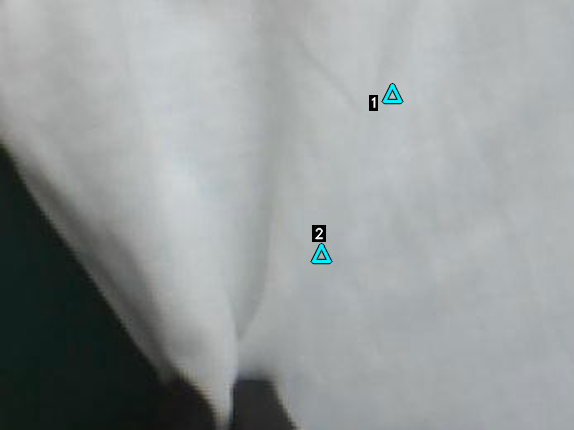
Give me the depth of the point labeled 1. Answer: Roughly 0.12 meters from the viewpoint.
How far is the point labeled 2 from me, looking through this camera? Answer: It's 0.12 meters away.
